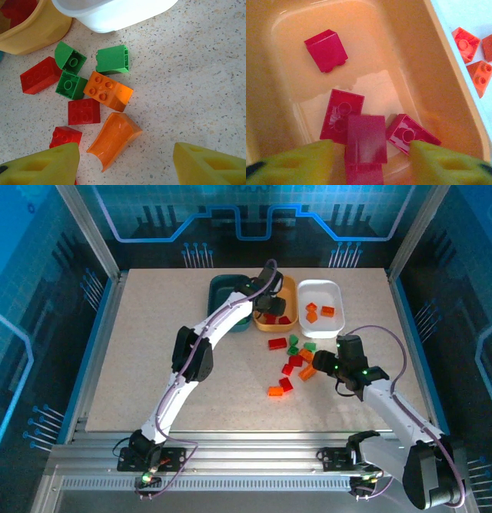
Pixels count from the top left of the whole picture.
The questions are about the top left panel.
After going 4.4 centimetres forward, am I still short of the red brick at pixel [65, 137]? (yes/no)
Yes
How close are the fingertips to the curved orange brick at pixel [115, 137], distance-wise? No need to be exact.
7 centimetres
am i left of the red brick at pixel [65, 137]
(yes/no)
No
